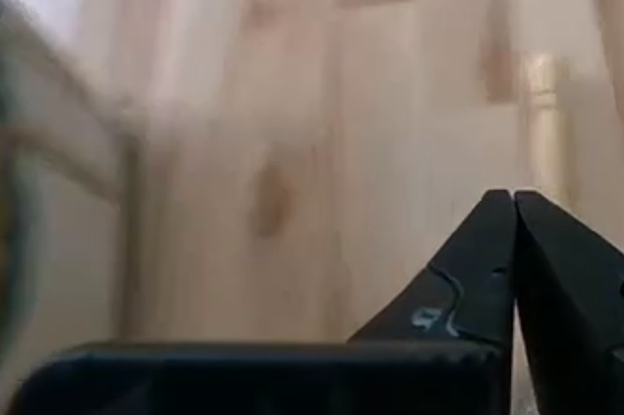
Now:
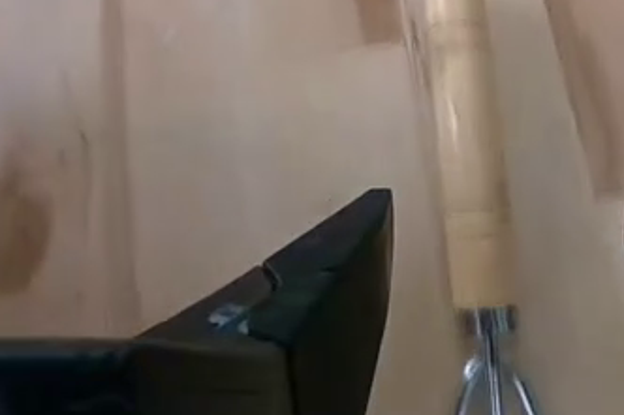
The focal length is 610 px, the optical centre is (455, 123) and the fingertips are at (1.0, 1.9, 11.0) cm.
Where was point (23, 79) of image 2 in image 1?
[278, 116]
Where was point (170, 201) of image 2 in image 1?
[364, 195]
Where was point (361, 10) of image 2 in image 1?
[488, 81]
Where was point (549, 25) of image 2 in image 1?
[613, 98]
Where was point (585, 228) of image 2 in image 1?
out of view
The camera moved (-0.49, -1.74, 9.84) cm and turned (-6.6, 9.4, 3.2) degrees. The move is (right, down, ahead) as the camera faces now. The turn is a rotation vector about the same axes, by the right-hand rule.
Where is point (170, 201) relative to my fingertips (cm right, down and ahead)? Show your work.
Match in image 1: (364, 195)
Lens distortion: small
With the camera's turn undone = (364, 195) rotated by (6.6, -9.4, -3.2) degrees = (262, 134)
Disparity in x = 262 − 170 = 92 px
Pixels from centre = 262 − 455 = -193 px
Depth = (focal length × move right − pixels from centre × move ahead) ÷ disparity = (610 × (-0.49) − (-193) × 9.84) ÷ 92 = (-298.9 − (-1899.12)) ÷ 92 = 1600.22 ÷ 92 = 17.4 cm
Right of the camera = (x − centre x) × depth ÷ focal length = (170 − 455) × 17.4 ÷ 610 = -8.1 cm
Down from the camera = (y − centre y) × depth ÷ focal length = (201 − 123) × 17.4 ÷ 610 = 2.2 cm
From the fingertips = (right, down, depth) − fingertips = (-8.1, 2.2, 17.4) − (1.0, 1.9, 11.0) = (-9.1, 0.3, 6.4) cm
Is that point where the fingertips would close? no
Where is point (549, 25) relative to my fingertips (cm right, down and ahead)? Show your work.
Match in image 1: (613, 98)
Lens distortion: small
With the camera's turn undone = (613, 98) rotated by (6.6, -9.4, -3.2) degrees = (507, 23)
Disparity in x = 507 − 549 = -42 px
Pixels from centre = 507 − 455 = 52 px
Depth = (focal length × move right − pixels from centre × move ahead) ÷ disparity = (610 × (-0.49) − 52 × 9.84) ÷ (-42) = (-298.9 − 511.68) ÷ (-42) = -810.58 ÷ (-42) = 19.3 cm
Right of the camera = (x − centre x) × depth ÷ focal length = (549 − 455) × 19.3 ÷ 610 = 3.0 cm
Down from the camera = (y − centre y) × depth ÷ focal length = (25 − 123) × 19.3 ÷ 610 = -3.1 cm
From the fingertips = (right, down, depth) − fingertips = (3.0, -3.1, 19.3) − (1.0, 1.9, 11.0) = (2.0, -5.0, 8.3) cm
Is that point where the fingertips would close? no
